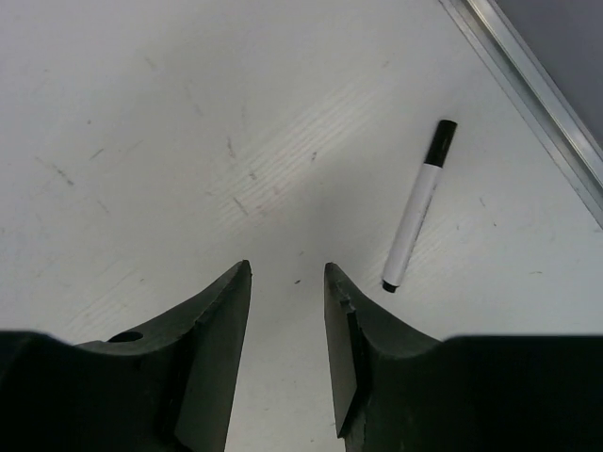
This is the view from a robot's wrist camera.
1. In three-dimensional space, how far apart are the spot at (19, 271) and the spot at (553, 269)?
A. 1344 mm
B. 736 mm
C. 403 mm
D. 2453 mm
C
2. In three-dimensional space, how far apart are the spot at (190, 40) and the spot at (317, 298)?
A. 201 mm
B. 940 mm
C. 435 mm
A
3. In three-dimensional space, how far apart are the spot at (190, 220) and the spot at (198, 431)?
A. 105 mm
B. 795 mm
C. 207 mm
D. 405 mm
C
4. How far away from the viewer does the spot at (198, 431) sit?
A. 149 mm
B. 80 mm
B
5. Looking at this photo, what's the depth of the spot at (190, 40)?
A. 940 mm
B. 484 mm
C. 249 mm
C
